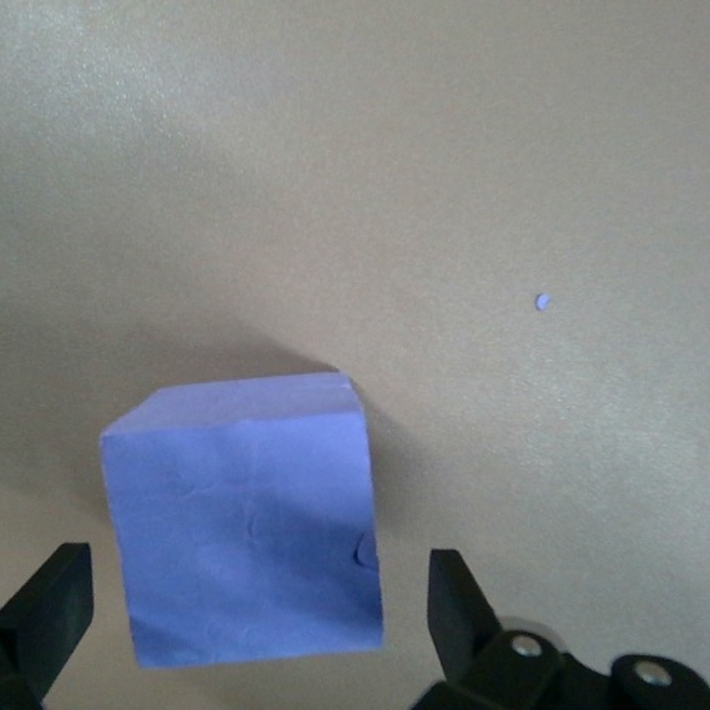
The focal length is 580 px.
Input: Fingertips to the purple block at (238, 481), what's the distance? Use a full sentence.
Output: The distance from the fingertips to the purple block at (238, 481) is 0.050 m.
